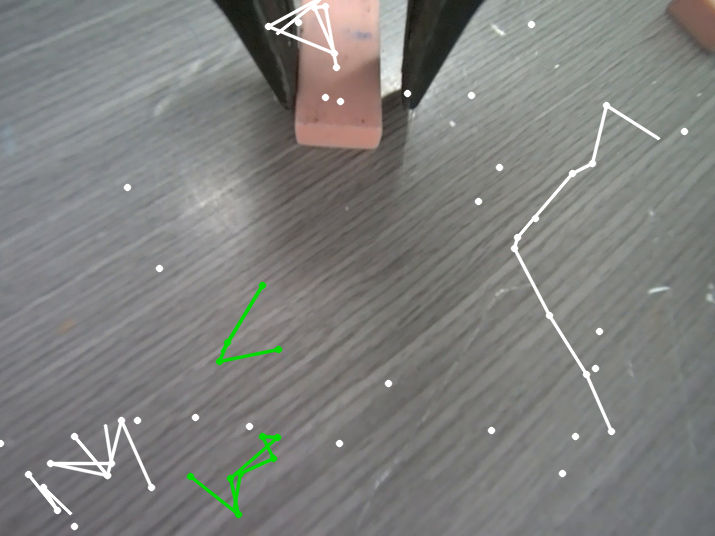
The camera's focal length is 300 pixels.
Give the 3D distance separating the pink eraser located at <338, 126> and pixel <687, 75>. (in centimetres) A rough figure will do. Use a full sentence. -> The distance from the pink eraser located at <338, 126> to pixel <687, 75> is 14 centimeters.
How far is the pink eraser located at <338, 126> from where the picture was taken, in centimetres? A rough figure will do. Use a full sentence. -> From where the picture was taken, the pink eraser located at <338, 126> is about 8 centimeters away.
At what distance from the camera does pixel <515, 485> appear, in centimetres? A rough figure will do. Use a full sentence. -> Judging by eye, pixel <515, 485> is 8 centimeters from the camera.
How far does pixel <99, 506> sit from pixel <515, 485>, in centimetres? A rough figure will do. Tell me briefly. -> Pixel <515, 485> and pixel <99, 506> sit about 10 centimeters from each other.
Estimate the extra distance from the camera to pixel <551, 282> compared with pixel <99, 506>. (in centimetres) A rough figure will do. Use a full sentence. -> Along the optical axis, pixel <551, 282> is offset behind pixel <99, 506> by 3 centimeters.
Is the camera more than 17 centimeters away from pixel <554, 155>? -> No
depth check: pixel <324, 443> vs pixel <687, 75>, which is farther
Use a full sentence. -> Checking pixel <324, 443> against pixel <687, 75>, the farther from the camera turns out to be pixel <687, 75>.
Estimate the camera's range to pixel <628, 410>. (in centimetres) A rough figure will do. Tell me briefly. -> In camera coordinates, pixel <628, 410> has a depth of 9 centimeters.
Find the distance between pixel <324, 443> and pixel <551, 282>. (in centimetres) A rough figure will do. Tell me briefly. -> Pixel <324, 443> and pixel <551, 282> sit about 8 centimeters from each other.
